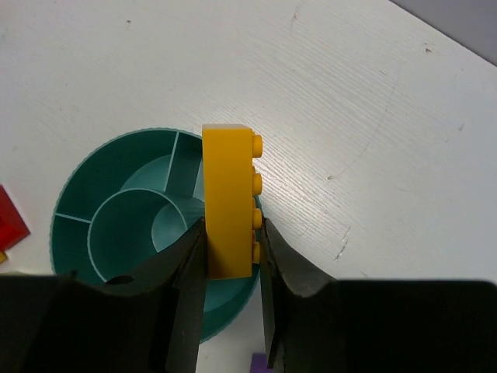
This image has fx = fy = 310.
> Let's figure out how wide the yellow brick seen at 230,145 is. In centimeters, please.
1.9 cm or so.
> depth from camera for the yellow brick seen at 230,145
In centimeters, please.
It's about 12.0 cm away.
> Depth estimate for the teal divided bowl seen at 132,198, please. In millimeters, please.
The camera is 198 mm from the teal divided bowl seen at 132,198.
